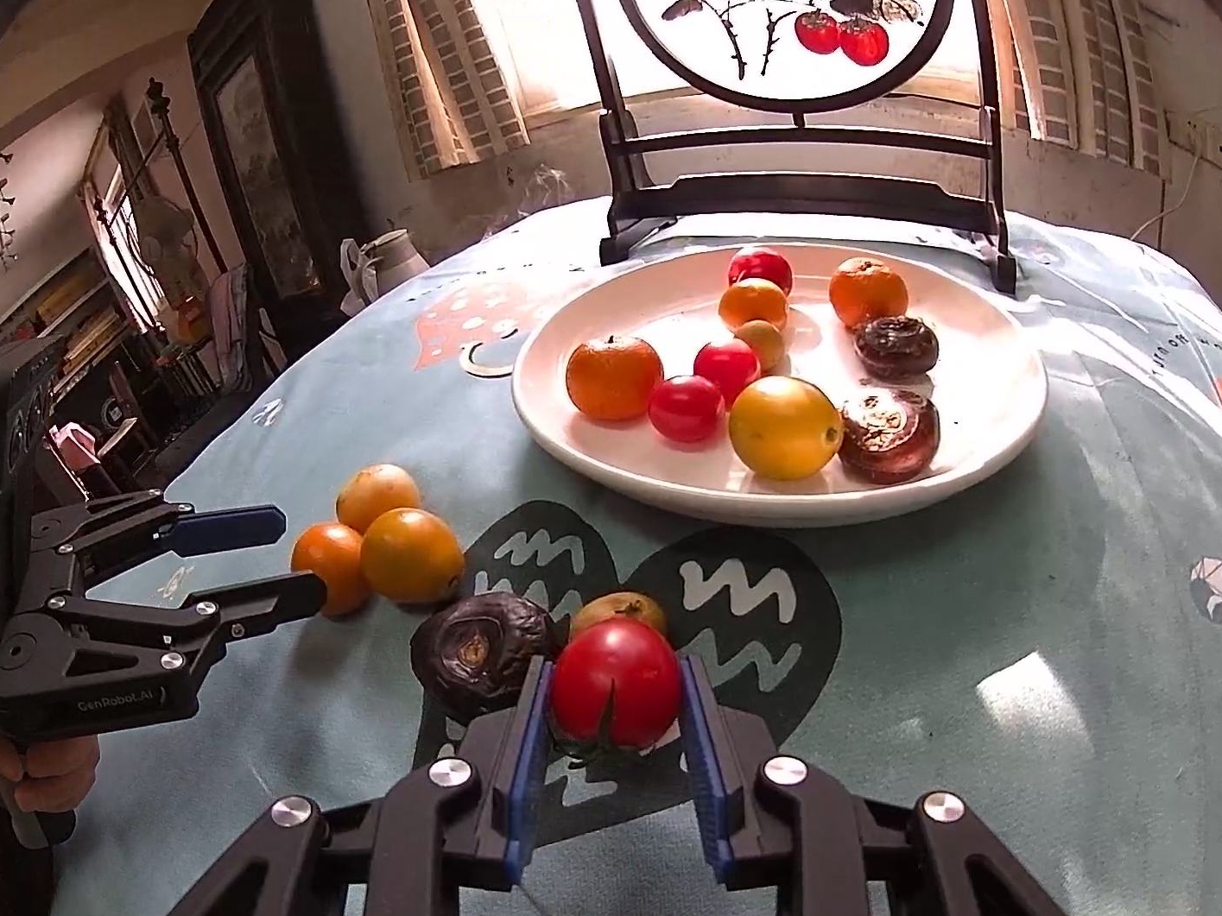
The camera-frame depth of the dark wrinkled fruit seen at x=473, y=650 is 15.6 cm.
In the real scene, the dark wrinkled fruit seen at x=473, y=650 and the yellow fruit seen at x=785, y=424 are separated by 12.3 cm, point to point.
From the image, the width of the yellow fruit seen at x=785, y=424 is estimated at 3.8 cm.
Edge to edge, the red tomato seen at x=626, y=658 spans 2.7 cm.
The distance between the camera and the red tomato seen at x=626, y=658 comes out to 10.7 cm.
